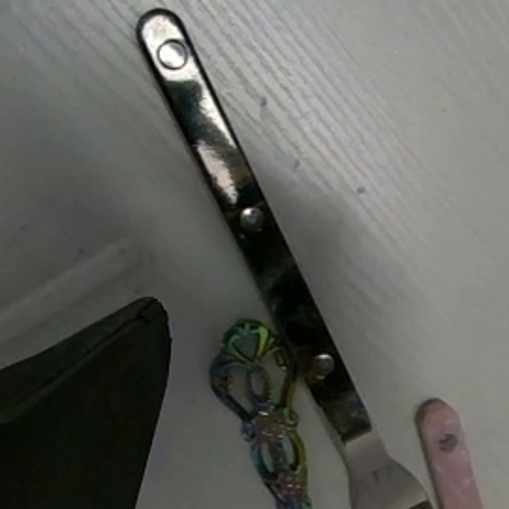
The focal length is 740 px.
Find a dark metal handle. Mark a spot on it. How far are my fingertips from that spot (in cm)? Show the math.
Where the fingertips would meet: pixel (338, 313), depth ≈ 14.9 cm
Dark metal handle: pixel (164, 40), depth ≈ 18.4 cm
Forward = object depth − fingertip depth = 18.4 − 14.9 = 3.5 cm
Right of the fingertips ≈ -4.5 cm
Down from the fingertips ≈ -6.4 cm
Distance = √(forward² + right² + down²) = √(3.5² + (-4.5)² + (-6.4)²) = 8.6 cm
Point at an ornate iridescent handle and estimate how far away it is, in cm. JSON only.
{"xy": [252, 354], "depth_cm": 21.0}
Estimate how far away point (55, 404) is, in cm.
9.6
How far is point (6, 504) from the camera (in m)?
0.08
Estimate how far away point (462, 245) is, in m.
0.23
